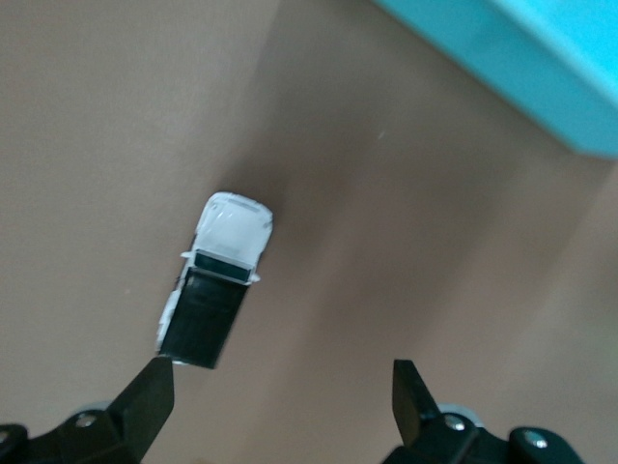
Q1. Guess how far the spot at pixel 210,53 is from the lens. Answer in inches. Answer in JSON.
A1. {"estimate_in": 10.3}

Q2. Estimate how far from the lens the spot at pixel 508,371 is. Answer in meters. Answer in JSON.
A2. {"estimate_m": 0.392}

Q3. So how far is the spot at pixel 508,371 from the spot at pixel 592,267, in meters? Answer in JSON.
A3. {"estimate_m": 0.137}

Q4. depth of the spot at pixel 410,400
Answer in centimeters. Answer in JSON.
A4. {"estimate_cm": 12.1}

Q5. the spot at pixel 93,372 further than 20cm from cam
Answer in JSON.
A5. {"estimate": true}

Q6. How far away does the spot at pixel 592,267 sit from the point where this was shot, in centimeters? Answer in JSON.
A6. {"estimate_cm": 37.7}

